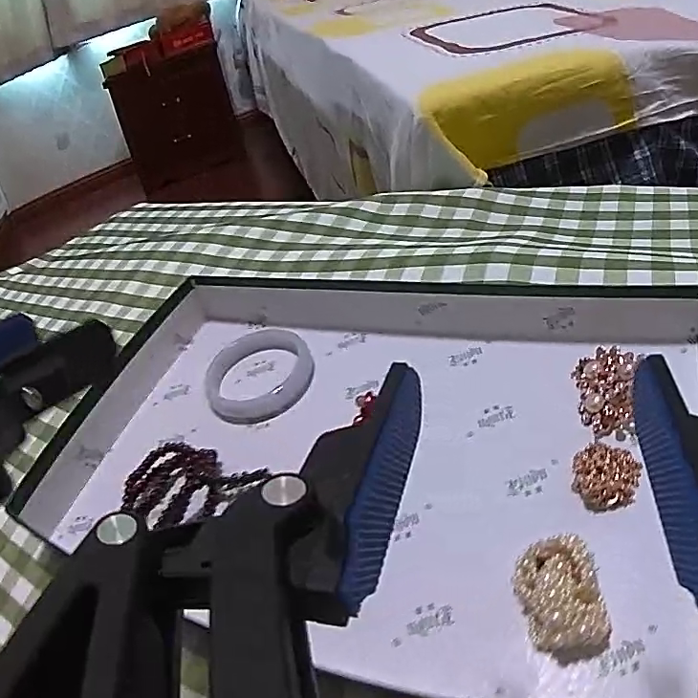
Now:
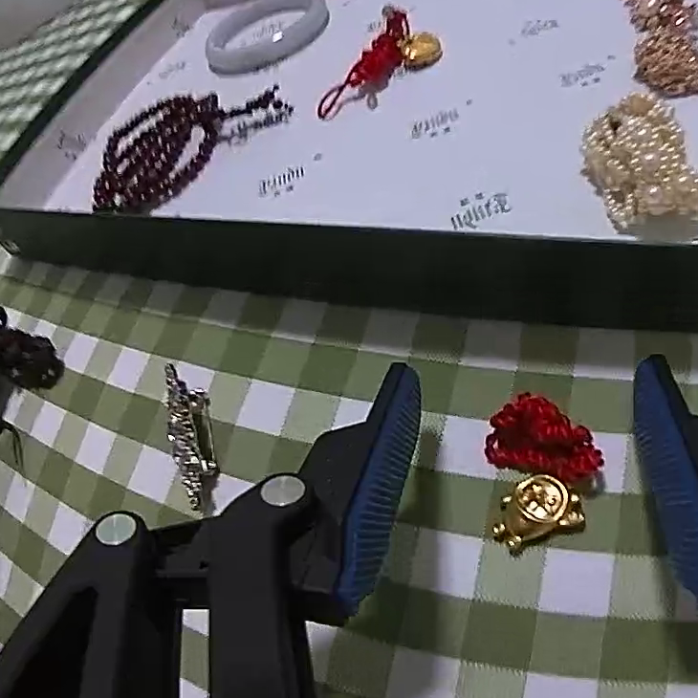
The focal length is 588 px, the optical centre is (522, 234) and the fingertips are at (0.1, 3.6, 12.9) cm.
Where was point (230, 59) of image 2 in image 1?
[229, 408]
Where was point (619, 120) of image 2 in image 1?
[543, 559]
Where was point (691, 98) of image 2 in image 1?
[619, 510]
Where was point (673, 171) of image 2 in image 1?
[576, 623]
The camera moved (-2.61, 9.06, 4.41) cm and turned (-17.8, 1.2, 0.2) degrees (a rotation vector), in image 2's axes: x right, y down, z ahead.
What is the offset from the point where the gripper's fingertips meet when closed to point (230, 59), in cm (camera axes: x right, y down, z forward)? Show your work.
Match in image 1: (229, 408)
Lens distortion: too large to triangulate
Depth ≈ 25.1 cm
Right of the camera ≈ -14.2 cm
Down from the camera ≈ -8.5 cm
Offset = (right, down, depth) - fingertips = (-14.2, -8.5, 25.1) - (0.1, 3.6, 12.9) = (-14.3, -12.1, 12.2) cm
Would closing now pinch that exact spot? no
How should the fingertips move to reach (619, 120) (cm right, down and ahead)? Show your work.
Match in image 1: (543, 559)
Lens distortion: too large to triangulate
Depth ≈ 17.7 cm
Right of the camera = (x - centre x) * depth / focal length = (619 - 522) * 17.7 / 588 = 2.9 cm
Down from the camera = (y - centre y) * depth / focal length = (120 - 234) * 17.7 / 588 = -3.4 cm
Offset = (right, down, depth) - fingertips = (2.9, -3.4, 17.7) - (0.1, 3.6, 12.9) = (2.8, -7.0, 4.8) cm
Would closing now pinch that exact spot? no
